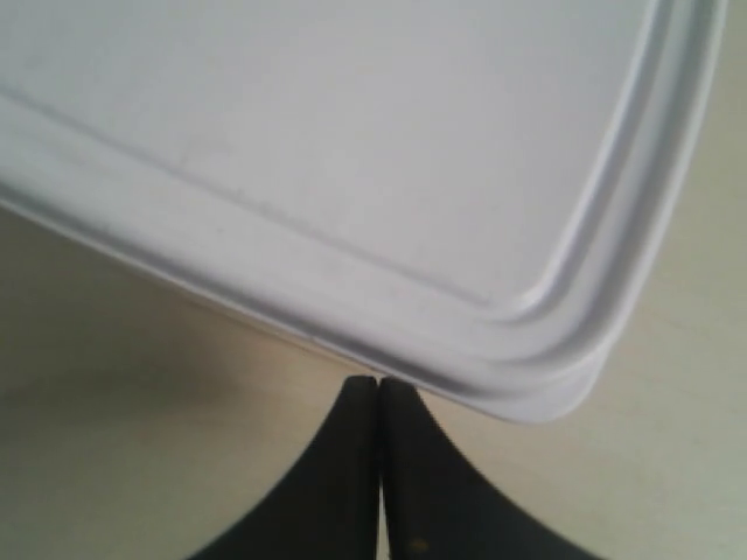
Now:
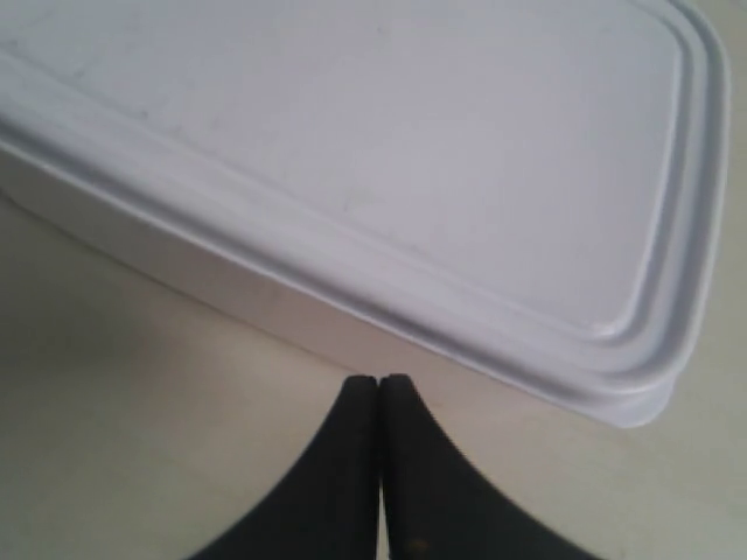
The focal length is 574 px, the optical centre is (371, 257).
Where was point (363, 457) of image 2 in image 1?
on the gripper
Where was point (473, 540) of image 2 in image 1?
on the gripper
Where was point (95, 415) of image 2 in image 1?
out of view
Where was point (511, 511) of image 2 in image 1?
on the gripper
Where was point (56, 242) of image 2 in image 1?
out of view
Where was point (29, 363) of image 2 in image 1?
out of view
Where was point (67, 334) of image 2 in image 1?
out of view
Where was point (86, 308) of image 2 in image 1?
out of view
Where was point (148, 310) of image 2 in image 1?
out of view
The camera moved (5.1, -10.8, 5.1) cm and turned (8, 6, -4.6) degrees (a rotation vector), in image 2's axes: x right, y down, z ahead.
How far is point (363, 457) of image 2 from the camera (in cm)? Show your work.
Same point in image 1: it moves with the camera, so can't triangulate
Depth ~ 8.5 cm
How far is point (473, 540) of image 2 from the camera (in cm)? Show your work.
Same point in image 1: it moves with the camera, so can't triangulate
Depth ~ 6.3 cm
